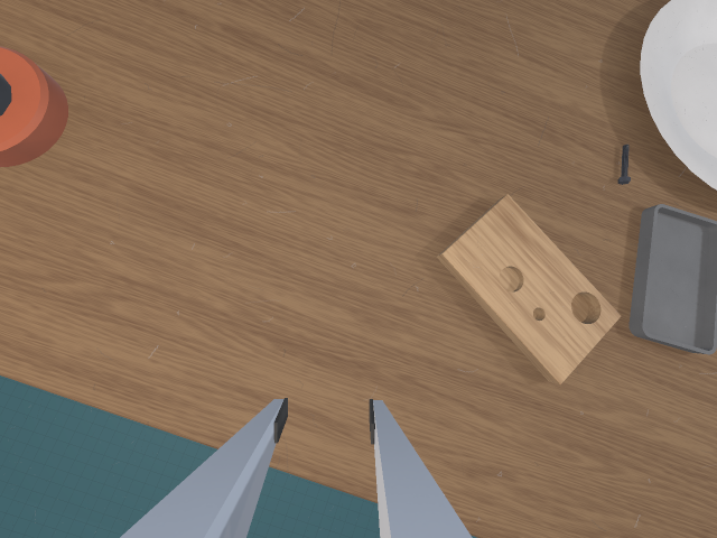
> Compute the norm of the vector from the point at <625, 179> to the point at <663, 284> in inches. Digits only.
3.9
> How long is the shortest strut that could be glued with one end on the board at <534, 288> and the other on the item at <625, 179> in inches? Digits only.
4.0
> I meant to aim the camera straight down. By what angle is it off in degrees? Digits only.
10
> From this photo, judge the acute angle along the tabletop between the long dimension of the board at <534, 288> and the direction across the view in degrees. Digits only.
48
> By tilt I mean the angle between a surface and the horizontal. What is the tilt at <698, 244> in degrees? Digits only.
0
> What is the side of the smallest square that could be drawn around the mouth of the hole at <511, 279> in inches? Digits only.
0.8
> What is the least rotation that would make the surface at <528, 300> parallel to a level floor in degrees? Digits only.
0
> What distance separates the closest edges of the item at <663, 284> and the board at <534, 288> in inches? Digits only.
0.8
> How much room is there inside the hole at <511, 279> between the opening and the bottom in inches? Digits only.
0.2
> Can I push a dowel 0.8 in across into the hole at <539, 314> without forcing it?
No
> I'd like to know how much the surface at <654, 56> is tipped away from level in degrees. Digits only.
17
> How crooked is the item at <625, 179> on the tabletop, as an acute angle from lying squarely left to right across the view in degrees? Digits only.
79
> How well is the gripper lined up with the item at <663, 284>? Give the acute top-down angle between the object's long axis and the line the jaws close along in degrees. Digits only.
75
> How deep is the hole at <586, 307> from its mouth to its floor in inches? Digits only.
0.5
